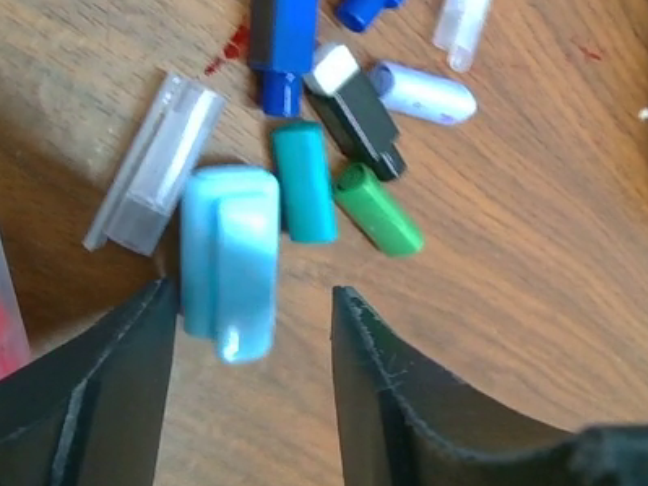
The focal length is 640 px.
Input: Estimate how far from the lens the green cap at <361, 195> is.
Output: Approximately 170 mm.
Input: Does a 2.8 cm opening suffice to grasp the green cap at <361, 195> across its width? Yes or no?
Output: Yes
